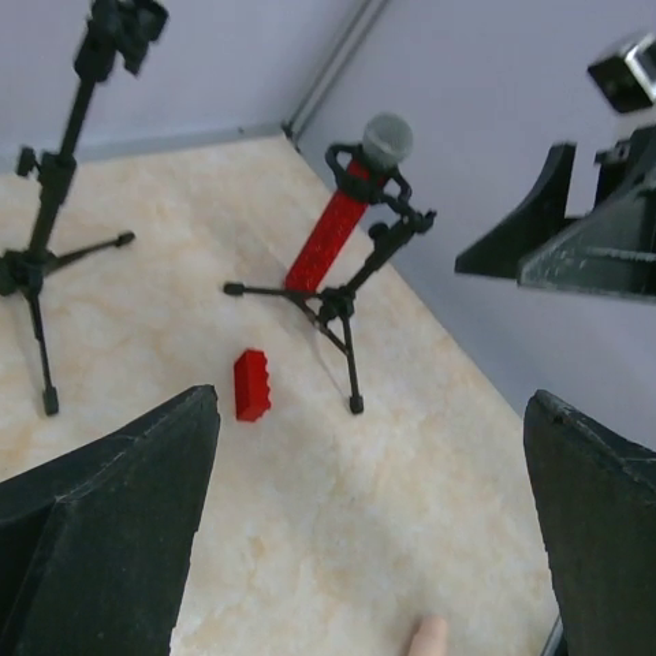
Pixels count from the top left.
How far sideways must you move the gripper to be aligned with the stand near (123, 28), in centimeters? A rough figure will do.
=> Left 14 centimeters.
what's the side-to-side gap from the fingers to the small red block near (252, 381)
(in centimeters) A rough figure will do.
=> Left 11 centimeters.
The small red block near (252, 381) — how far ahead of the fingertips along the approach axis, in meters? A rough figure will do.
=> 0.24 meters.
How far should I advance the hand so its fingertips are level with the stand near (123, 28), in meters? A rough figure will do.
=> 0.28 meters.
